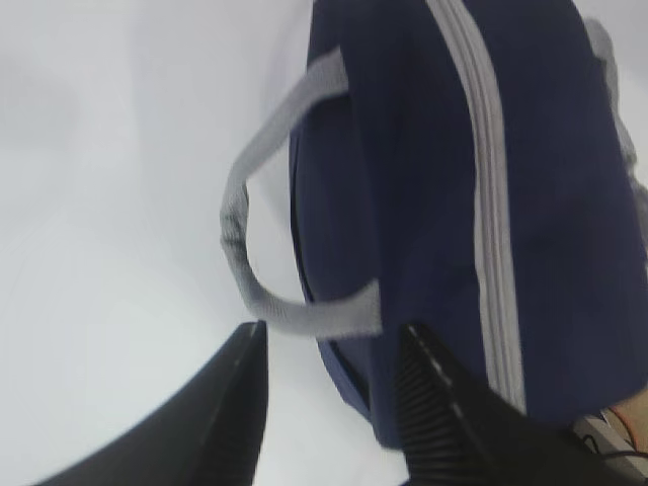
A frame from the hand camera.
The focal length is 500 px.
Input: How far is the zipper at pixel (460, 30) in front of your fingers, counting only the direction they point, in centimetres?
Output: Around 9.7 cm forward.
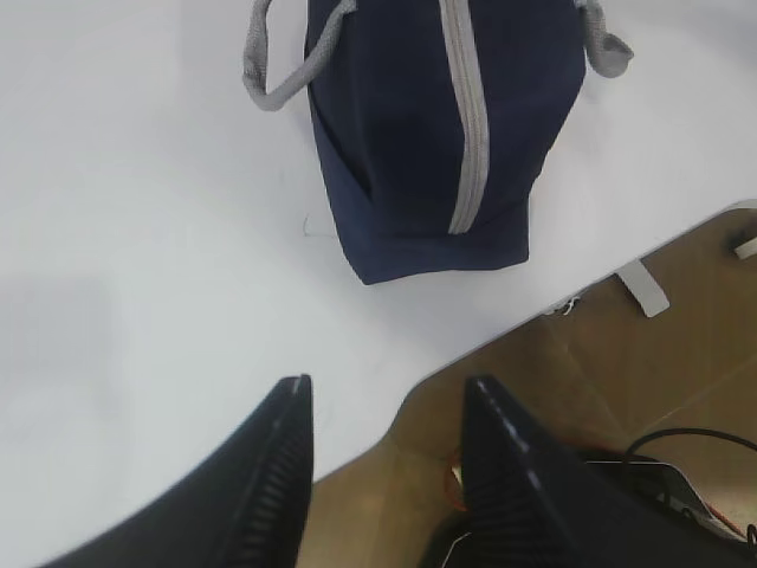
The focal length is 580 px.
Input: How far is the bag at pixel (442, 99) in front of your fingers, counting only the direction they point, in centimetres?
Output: Around 19.7 cm forward.
